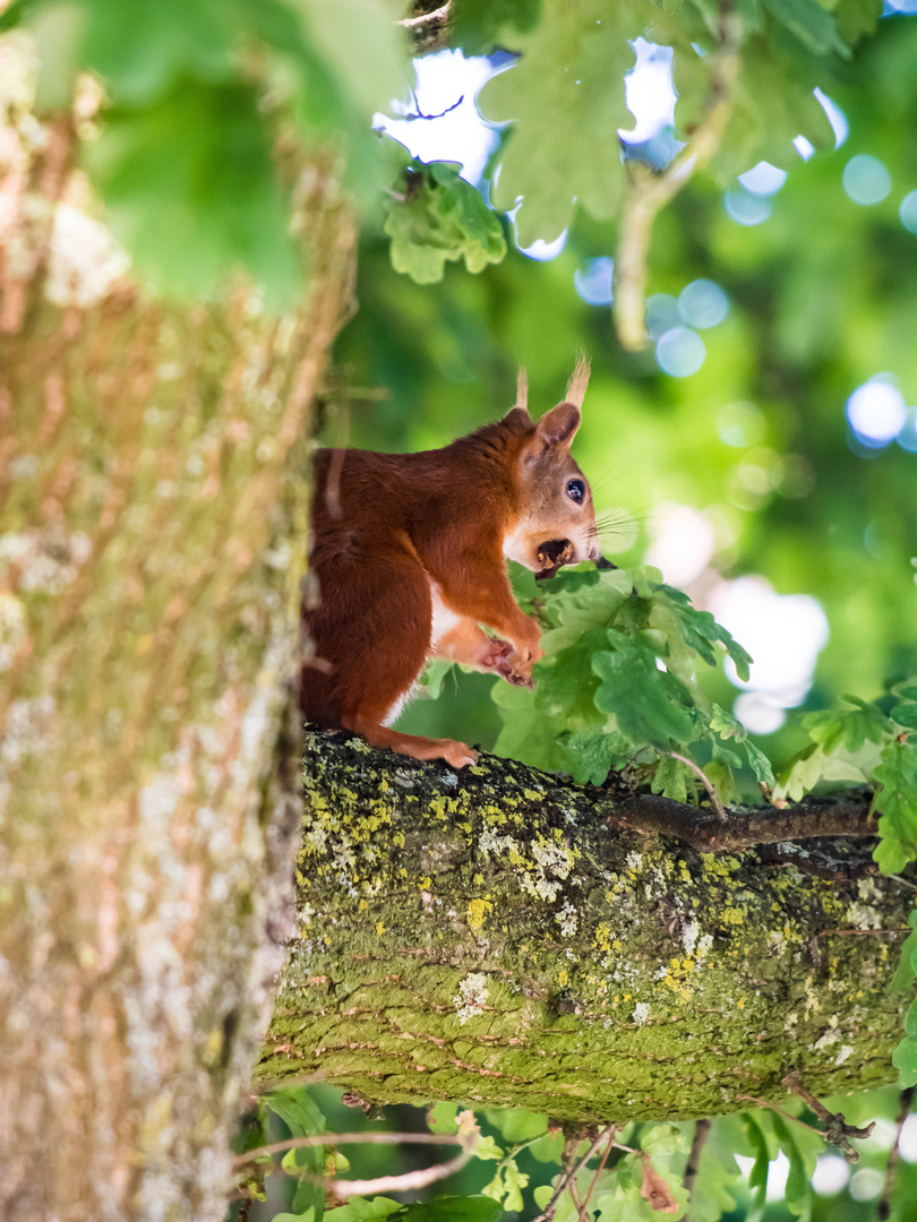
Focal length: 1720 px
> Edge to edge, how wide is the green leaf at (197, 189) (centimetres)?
5.6 cm.
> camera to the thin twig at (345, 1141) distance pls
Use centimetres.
67.5 cm.
